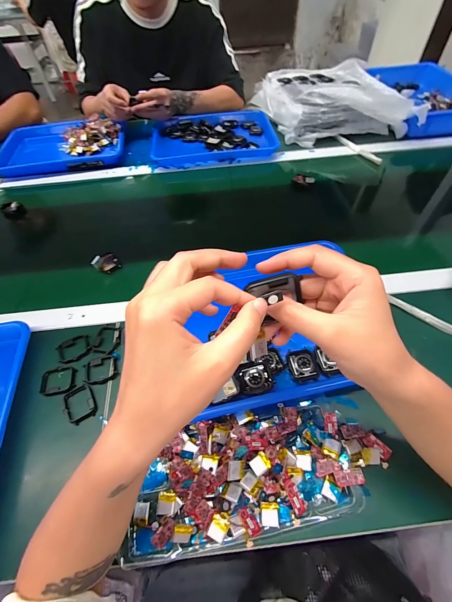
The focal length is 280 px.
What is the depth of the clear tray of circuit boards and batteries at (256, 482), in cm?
32.0
